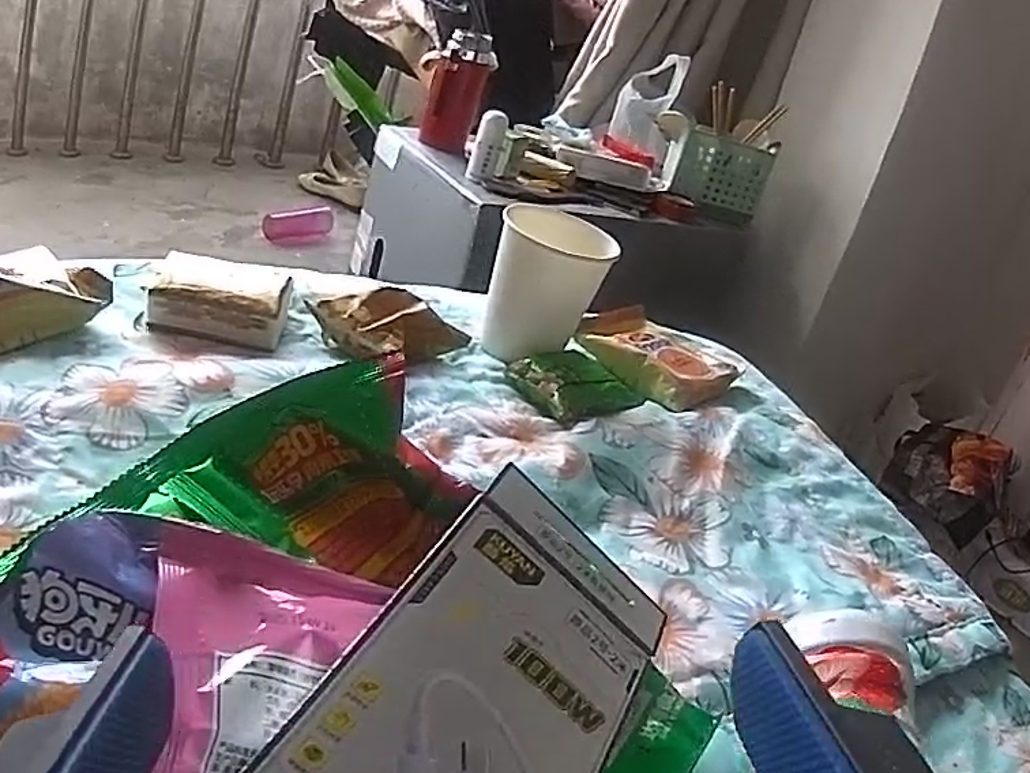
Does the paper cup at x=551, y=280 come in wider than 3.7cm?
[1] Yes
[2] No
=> 1
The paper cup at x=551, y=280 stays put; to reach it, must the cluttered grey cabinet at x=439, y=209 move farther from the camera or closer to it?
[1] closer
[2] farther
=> 1
